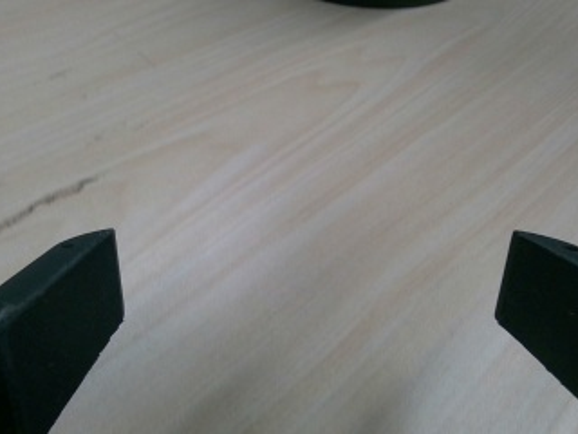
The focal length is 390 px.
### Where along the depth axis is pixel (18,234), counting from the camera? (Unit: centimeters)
roughly 14.7 cm

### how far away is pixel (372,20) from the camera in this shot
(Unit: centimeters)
roughly 25.5 cm

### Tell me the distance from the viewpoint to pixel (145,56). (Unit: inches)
roughly 8.6 in

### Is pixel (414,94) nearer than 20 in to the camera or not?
yes

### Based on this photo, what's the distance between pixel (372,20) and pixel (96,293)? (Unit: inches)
roughly 9.7 in

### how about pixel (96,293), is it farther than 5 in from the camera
no

